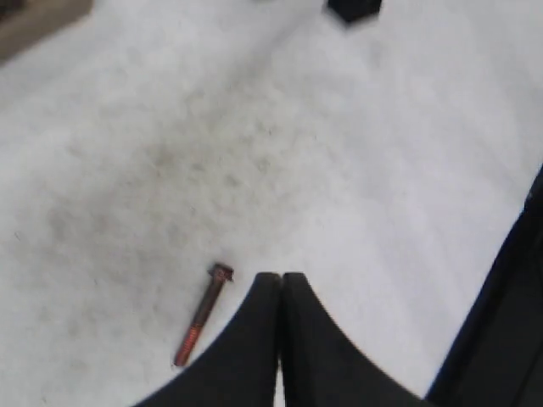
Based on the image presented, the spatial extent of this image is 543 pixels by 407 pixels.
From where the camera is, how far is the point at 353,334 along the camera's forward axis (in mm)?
347

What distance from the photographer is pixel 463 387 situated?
0.37 m

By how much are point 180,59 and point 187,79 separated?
2.0 centimetres

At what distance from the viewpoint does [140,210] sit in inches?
12.37

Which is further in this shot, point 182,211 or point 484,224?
point 484,224

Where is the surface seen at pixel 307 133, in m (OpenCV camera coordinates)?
(0.033, -0.049, 0.394)

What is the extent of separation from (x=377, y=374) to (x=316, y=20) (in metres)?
0.43

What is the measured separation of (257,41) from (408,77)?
6.94 inches

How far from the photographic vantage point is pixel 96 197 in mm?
306

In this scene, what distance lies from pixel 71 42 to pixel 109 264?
18.2 cm

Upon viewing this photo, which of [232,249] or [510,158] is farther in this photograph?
[510,158]

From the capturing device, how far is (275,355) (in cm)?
8.6

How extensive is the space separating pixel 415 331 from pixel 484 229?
14.0 cm

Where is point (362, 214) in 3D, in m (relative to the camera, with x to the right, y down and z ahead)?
(0.084, 0.027, 0.387)

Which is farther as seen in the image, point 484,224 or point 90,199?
point 484,224

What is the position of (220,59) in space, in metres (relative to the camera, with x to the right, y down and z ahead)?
(-0.048, -0.116, 0.387)

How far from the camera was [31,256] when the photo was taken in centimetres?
27.9

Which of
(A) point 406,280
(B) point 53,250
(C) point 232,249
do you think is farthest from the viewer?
(A) point 406,280

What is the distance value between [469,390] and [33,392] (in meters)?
0.34

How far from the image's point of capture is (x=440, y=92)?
477 millimetres

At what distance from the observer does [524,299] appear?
42.7 cm

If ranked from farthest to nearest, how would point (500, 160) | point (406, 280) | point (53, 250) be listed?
1. point (500, 160)
2. point (406, 280)
3. point (53, 250)

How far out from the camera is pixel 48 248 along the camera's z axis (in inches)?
11.18
